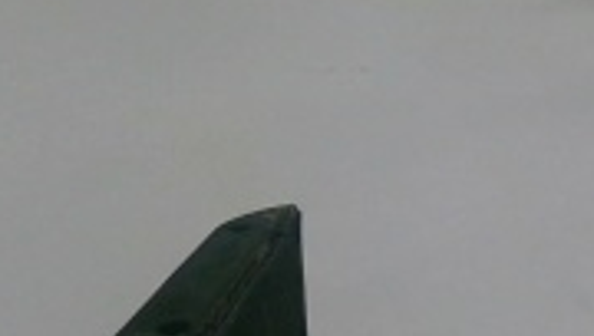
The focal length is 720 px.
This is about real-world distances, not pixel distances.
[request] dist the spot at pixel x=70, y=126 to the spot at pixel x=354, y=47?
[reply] 12 centimetres
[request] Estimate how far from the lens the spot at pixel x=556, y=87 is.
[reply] 29 centimetres
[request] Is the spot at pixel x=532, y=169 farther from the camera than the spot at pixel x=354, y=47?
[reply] nope
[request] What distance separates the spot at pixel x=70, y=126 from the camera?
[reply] 29 centimetres
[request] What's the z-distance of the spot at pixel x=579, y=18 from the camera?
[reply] 33 centimetres
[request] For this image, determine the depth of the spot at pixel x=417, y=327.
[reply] 20 centimetres
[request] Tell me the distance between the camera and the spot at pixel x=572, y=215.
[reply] 23 centimetres
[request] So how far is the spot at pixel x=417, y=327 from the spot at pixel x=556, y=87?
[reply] 14 centimetres
